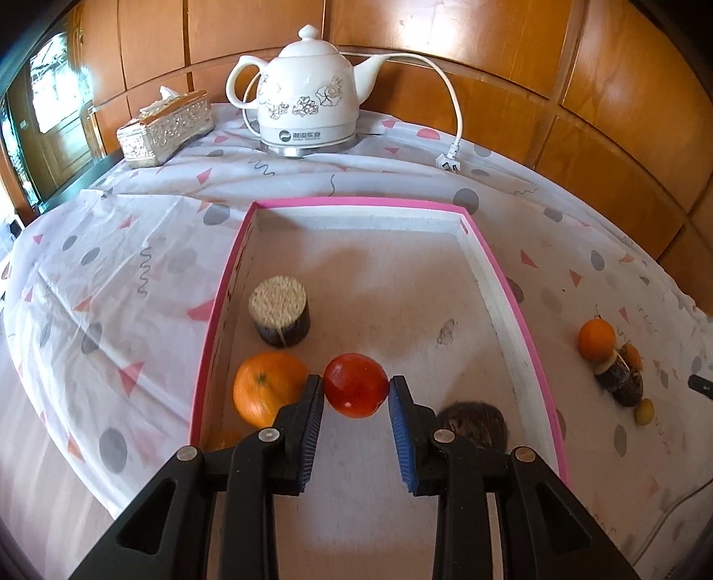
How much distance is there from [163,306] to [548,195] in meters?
0.510

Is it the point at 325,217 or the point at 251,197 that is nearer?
the point at 325,217

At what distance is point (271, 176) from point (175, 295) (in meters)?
0.173

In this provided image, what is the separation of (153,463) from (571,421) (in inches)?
11.21

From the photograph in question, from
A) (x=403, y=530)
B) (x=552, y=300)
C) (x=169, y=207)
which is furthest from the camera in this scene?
(x=169, y=207)

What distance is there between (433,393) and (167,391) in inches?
6.49

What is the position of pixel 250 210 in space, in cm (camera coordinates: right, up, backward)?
(-8.3, 8.0, -19.7)

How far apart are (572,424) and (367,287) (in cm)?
19.1

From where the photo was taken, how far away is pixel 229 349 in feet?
0.507

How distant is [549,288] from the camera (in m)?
0.223

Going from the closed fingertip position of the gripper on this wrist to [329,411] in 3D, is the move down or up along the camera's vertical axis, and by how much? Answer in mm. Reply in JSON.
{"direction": "down", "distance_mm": 20}

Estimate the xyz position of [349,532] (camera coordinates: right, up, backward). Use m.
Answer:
(-0.003, -0.111, -0.104)

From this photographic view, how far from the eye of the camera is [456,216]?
221 millimetres

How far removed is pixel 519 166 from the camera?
1.111ft

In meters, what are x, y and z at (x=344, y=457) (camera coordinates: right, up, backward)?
(-0.005, -0.076, -0.128)

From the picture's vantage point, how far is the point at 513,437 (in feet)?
0.446

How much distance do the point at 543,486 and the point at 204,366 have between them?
0.149 m

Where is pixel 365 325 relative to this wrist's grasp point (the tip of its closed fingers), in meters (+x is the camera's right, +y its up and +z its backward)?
(0.007, 0.026, -0.046)

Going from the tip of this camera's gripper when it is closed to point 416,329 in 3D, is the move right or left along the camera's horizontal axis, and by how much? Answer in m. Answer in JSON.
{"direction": "right", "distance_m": 0.041}

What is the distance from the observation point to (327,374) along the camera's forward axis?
4.60 inches

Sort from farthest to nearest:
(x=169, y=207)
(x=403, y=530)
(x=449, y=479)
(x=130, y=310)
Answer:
1. (x=169, y=207)
2. (x=130, y=310)
3. (x=403, y=530)
4. (x=449, y=479)

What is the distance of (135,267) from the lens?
0.650ft

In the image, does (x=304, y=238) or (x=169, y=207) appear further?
(x=169, y=207)

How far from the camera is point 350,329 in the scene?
0.174 meters

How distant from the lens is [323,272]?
0.655ft

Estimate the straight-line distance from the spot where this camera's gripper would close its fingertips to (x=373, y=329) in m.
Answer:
0.051
